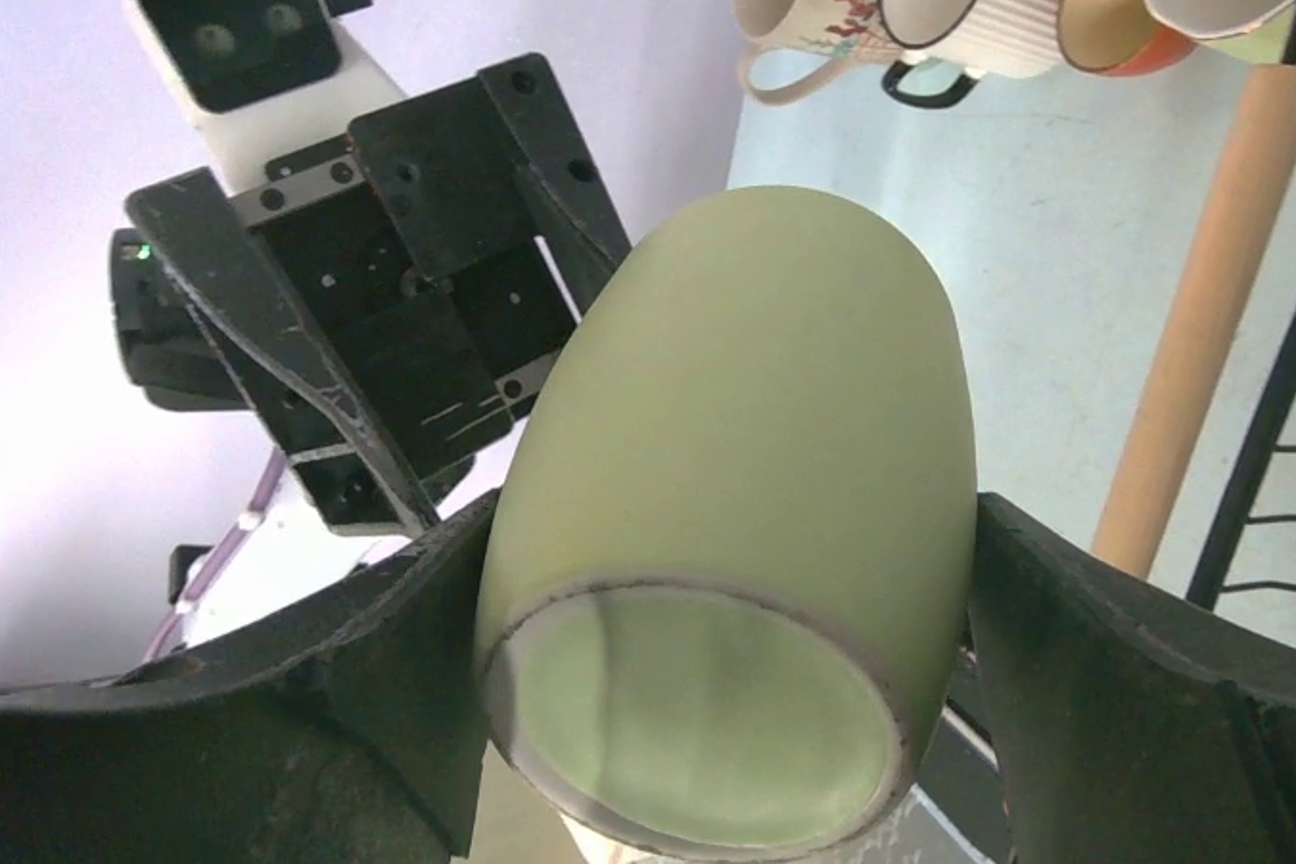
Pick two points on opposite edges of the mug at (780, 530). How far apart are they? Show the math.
Actual size ~ 6.5 cm
Endpoints: (497, 511), (973, 543)
Size in the image = sqrt((973 - 497)**2 + (543 - 511)**2) = 477 px
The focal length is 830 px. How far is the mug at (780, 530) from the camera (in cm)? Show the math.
Depth = focal length * actual size / size in the image = 830 * 6.5 / 477 = 11.3 cm
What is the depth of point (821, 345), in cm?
11.7
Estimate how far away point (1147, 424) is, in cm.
24.3
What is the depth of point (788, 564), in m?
0.09
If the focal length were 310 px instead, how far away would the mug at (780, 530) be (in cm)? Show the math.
Depth = focal length * actual size / size in the image = 310 * 6.5 / 477 = 4.2 cm
